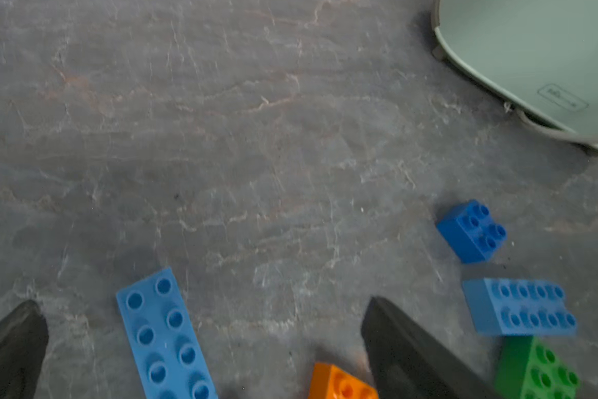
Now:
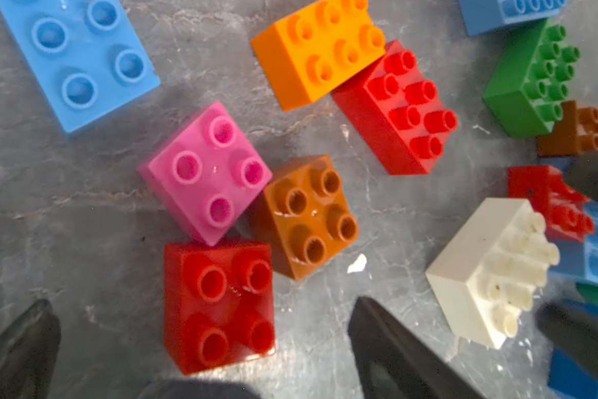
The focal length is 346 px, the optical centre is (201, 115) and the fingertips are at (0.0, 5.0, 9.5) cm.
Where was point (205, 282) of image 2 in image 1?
out of view
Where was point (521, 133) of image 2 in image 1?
out of view
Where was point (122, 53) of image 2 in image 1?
[197, 383]
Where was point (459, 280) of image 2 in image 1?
out of view
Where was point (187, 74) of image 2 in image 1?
[237, 374]
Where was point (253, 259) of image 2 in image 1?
out of view
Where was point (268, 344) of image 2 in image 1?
out of view
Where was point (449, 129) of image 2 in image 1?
out of view
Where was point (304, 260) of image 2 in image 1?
out of view
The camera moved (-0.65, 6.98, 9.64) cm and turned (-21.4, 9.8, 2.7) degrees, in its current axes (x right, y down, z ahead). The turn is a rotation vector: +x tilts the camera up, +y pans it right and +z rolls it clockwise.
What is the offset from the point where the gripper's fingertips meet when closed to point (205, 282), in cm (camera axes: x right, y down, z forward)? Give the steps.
In image 1: out of view, so can't triangulate
Estimated depth ≈ 10.3 cm
Right of the camera ≈ 0.1 cm
Down from the camera ≈ 4.6 cm
Offset = (right, down, depth) − fingertips = (0.1, 4.6, 10.3) − (0.0, 5.0, 9.5) = (0.1, -0.4, 0.8) cm
Between the fingers? maybe
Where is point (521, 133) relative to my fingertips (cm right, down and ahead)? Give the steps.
In image 1: out of view, so can't triangulate
Estimated depth ≈ 20.1 cm
Right of the camera ≈ 18.7 cm
Down from the camera ≈ 0.9 cm
Offset = (right, down, depth) − fingertips = (18.7, 0.9, 20.1) − (0.0, 5.0, 9.5) = (18.7, -4.1, 10.6) cm
Between the fingers? no
